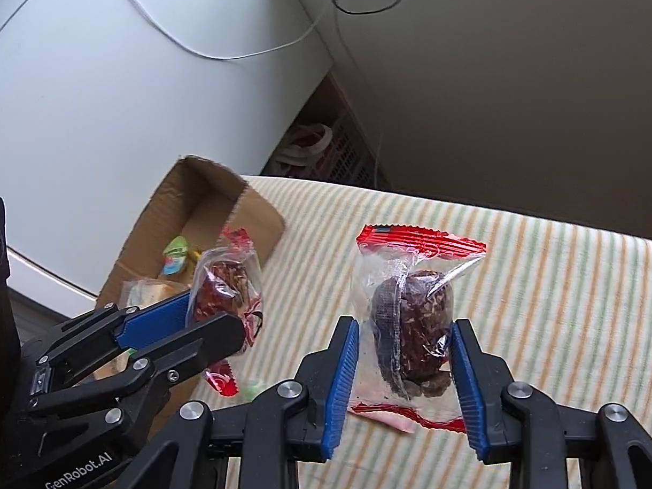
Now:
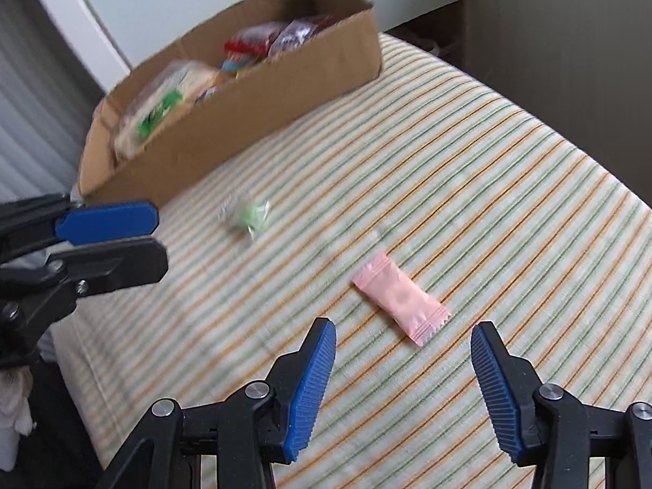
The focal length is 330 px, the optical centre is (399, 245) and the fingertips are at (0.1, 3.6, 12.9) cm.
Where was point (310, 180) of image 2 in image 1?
[280, 346]
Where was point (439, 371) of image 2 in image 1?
[435, 443]
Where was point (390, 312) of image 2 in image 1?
[381, 419]
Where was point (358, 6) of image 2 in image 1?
[238, 184]
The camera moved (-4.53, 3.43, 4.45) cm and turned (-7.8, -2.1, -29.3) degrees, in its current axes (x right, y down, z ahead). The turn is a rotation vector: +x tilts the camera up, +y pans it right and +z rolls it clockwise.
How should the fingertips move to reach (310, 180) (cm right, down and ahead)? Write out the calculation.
Match in image 1: (280, 346)
Lens distortion: too large to triangulate
Depth by eye ~ 19.5 cm
Right of the camera ~ -5.5 cm
Down from the camera ~ -4.0 cm
Offset = (right, down, depth) - fingertips = (-5.5, -4.0, 19.5) - (0.1, 3.6, 12.9) = (-5.6, -7.6, 6.6) cm
If I closed now, would that point be between the fingertips? no
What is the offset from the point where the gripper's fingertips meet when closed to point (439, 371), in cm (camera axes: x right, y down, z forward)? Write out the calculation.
Match in image 1: (435, 443)
Lens distortion: too large to triangulate
Depth by eye ~ 14.2 cm
Right of the camera ~ 1.8 cm
Down from the camera ~ 5.8 cm
Offset = (right, down, depth) - fingertips = (1.8, 5.8, 14.2) - (0.1, 3.6, 12.9) = (1.7, 2.2, 1.3) cm
If I closed now, would that point be between the fingertips? no
